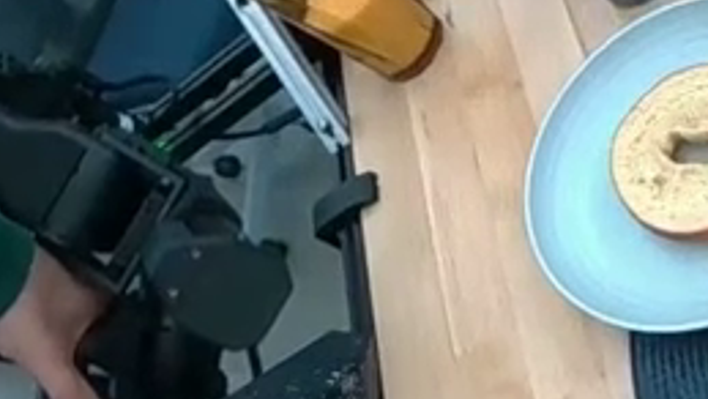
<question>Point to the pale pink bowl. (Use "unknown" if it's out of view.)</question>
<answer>unknown</answer>
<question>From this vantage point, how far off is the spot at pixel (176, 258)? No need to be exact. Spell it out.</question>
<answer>Three hundred eighty-eight millimetres.</answer>
